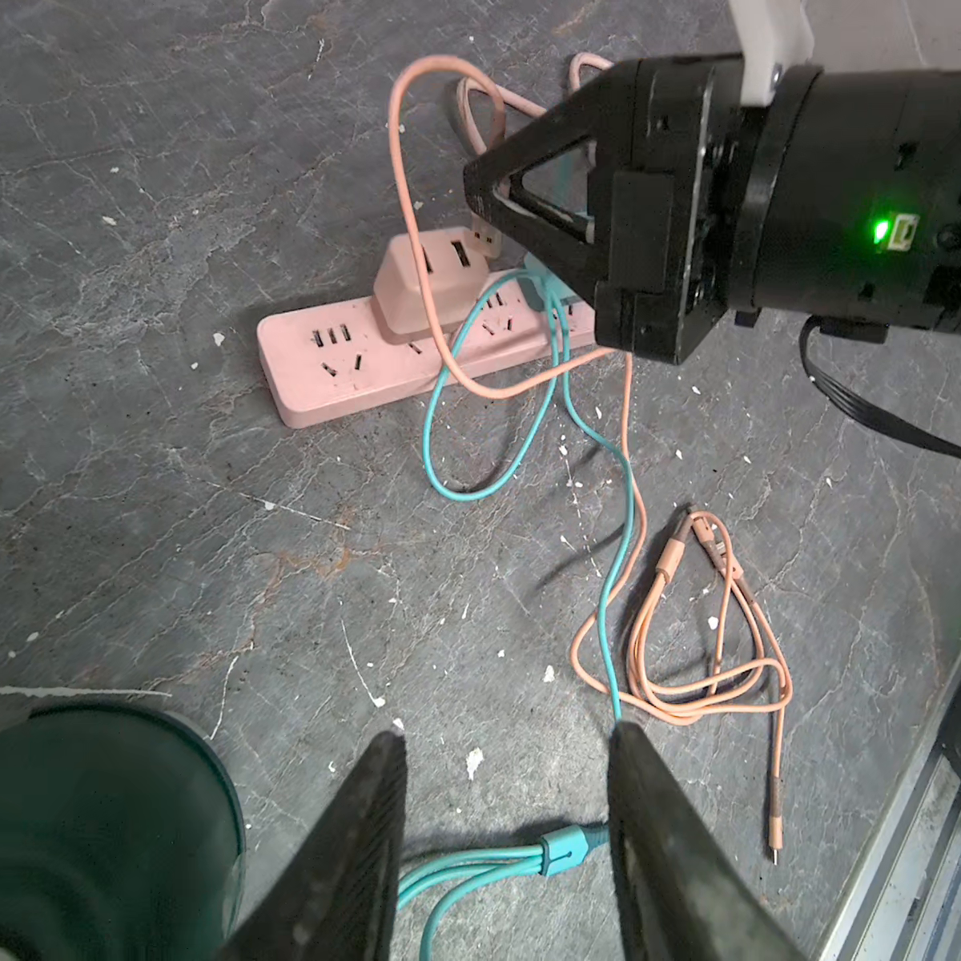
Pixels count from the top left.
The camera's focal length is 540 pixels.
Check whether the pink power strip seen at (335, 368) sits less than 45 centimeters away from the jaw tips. yes
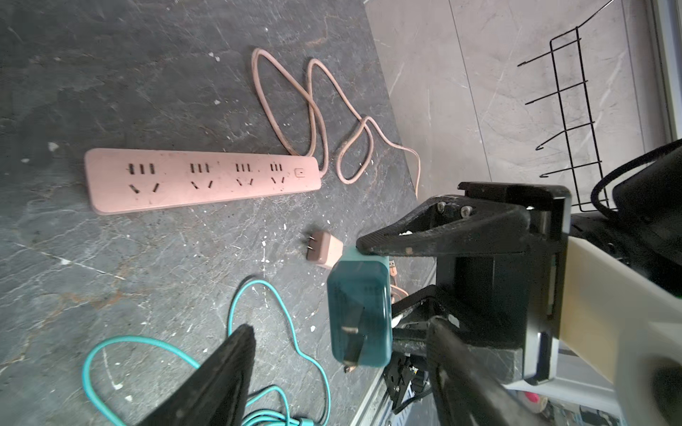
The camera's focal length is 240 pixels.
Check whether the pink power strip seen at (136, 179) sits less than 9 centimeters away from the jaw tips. no
